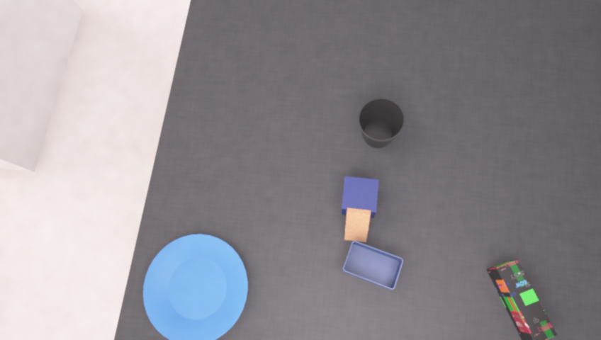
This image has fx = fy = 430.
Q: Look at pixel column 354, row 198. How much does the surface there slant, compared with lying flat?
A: 0°
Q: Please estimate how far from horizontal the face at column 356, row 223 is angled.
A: 60°
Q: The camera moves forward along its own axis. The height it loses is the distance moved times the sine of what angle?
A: 74°
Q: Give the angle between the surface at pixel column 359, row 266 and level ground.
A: 0°
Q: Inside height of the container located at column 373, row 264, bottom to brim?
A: 4.5 cm
